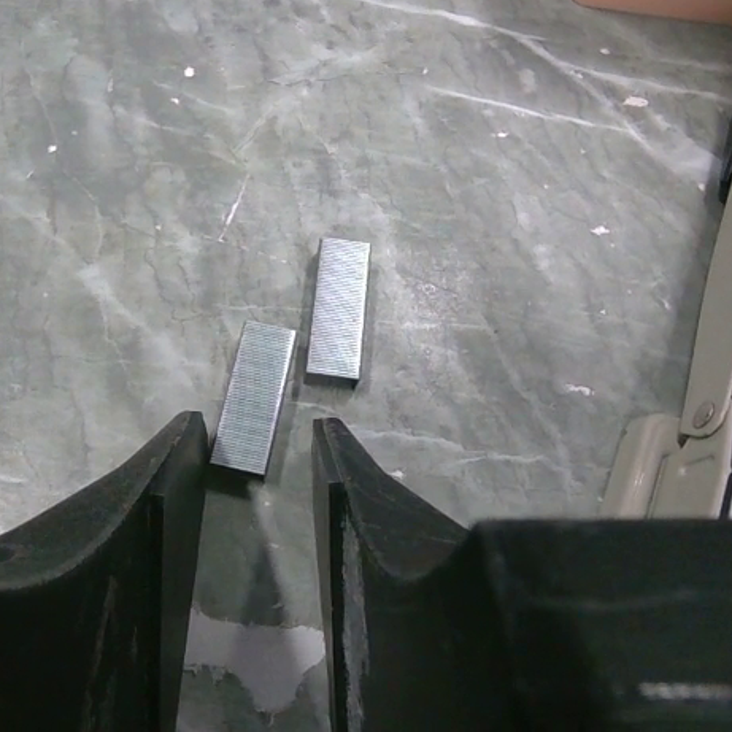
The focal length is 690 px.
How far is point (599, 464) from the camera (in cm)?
15.8
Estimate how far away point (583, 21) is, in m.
0.21
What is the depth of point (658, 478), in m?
0.15
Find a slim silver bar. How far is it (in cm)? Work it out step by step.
Position in the image: (251, 405)
Edge pixels: (237, 468), (271, 326)
Size in pixels = sqrt((271 - 237)^2 + (468 - 326)^2) = 146 px
Real size: about 3.4 cm
Distance = focal length * real size / size in pixels = 690 * 3.4 / 146 = 16.1 cm
